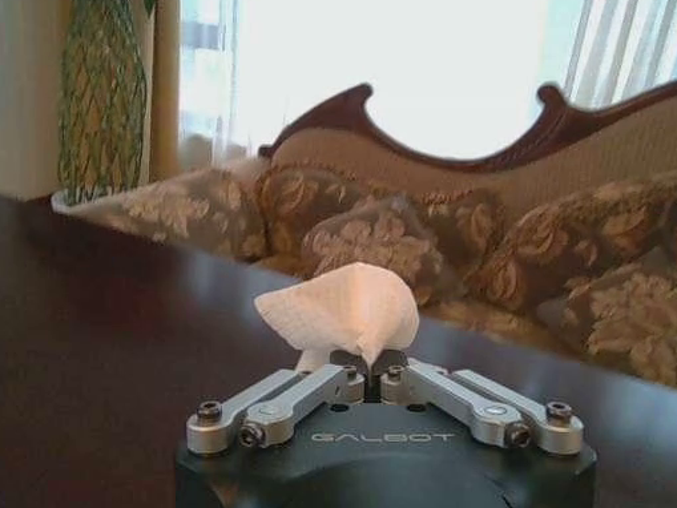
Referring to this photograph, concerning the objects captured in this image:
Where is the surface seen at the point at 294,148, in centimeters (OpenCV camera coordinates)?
(-14.4, -35.0, 170.8)

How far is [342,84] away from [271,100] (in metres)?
0.359

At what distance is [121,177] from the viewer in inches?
75.20

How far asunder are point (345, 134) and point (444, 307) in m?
0.704

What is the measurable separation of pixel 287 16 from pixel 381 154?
100.3 centimetres

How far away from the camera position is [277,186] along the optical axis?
4.997ft

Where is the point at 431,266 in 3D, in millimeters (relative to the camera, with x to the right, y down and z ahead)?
(222, 29, 1242)

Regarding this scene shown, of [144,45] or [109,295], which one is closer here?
[109,295]

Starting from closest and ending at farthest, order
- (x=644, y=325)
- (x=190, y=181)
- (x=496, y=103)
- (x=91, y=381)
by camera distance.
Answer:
(x=91, y=381)
(x=644, y=325)
(x=190, y=181)
(x=496, y=103)

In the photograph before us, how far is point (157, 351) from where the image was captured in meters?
0.344

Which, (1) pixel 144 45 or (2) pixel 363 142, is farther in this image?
(1) pixel 144 45

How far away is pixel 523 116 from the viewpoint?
1.998 m

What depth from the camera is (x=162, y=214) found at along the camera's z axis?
1.241 metres

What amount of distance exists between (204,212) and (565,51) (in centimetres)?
146.7

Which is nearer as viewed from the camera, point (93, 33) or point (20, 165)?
point (93, 33)

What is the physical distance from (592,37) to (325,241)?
1329 mm

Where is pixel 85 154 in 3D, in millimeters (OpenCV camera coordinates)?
(-905, -356, 1848)

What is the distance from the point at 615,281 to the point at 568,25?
1.169 m

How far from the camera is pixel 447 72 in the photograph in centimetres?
206.6

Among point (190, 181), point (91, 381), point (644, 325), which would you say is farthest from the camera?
point (190, 181)

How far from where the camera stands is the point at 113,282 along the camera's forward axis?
0.421 metres

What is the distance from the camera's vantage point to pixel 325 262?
128.0 centimetres

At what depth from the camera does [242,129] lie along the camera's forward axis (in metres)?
2.476
